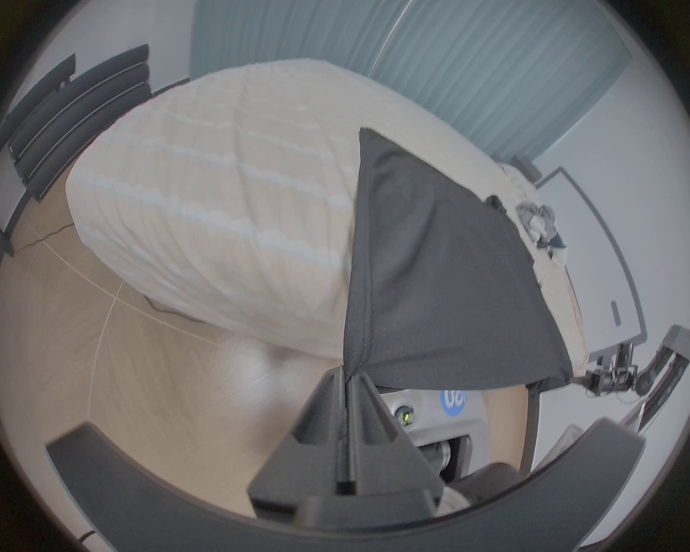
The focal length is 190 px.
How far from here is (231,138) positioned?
18.9 cm

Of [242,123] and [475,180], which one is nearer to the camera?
[242,123]

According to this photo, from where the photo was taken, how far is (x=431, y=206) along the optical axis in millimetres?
258

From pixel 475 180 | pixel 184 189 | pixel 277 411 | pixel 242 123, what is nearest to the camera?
pixel 184 189

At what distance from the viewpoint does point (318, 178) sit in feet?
0.700

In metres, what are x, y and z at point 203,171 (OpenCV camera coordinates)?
(-0.154, -0.115, 0.157)

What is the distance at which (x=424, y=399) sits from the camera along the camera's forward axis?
0.324 metres

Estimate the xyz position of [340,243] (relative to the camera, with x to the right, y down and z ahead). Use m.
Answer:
(-0.004, -0.033, 0.188)

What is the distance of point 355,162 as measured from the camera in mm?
259

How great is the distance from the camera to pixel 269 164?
0.195 metres

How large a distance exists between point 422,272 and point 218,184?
0.241 m

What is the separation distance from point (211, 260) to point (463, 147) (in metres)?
1.110

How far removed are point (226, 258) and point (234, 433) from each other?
50.6 cm

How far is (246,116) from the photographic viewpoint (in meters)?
0.221

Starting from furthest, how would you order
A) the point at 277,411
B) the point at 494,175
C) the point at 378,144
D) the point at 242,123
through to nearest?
the point at 494,175 > the point at 277,411 > the point at 378,144 > the point at 242,123

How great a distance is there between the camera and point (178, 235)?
0.141 metres

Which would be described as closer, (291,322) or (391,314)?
(391,314)

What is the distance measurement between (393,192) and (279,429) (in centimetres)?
60.6

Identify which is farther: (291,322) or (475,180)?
(475,180)

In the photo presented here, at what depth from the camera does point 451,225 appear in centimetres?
26.6

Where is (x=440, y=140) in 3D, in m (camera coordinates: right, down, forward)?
(0.362, -0.513, 0.564)

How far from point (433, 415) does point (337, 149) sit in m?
0.546

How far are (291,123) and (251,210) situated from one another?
0.210 meters
